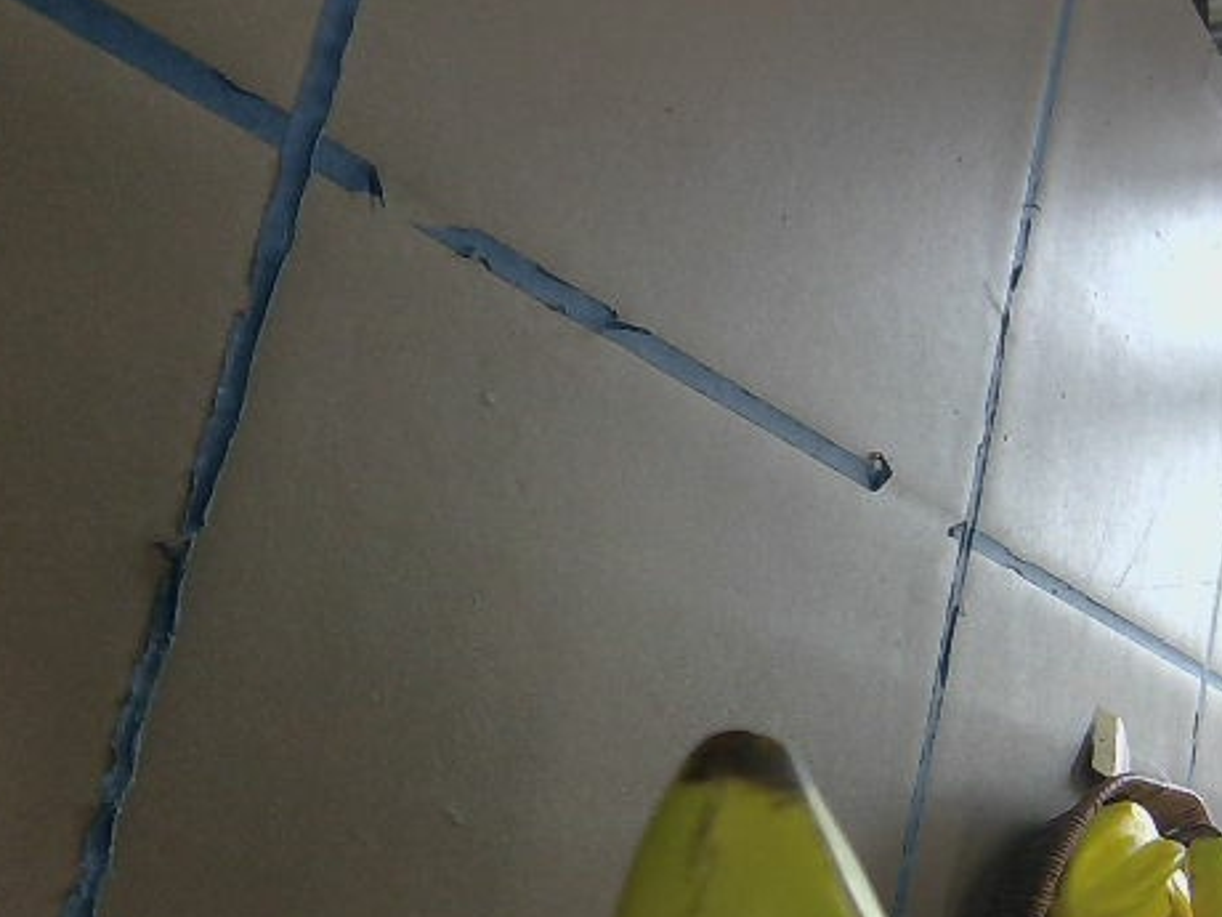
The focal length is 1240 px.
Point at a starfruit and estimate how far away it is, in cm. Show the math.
Pixel: (1111, 897)
Edges: (1072, 859), (1168, 897)
Apparent size = √((1168 - 1072)² + (897 - 859)²) = 103 px
Physical size ≈ 5.5 cm
Depth = focal length · physical size / apparent size = 1240 · 5.5 / 103 = 66.2 cm
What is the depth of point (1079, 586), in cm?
71.1
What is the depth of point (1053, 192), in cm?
65.2
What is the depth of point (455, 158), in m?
0.353
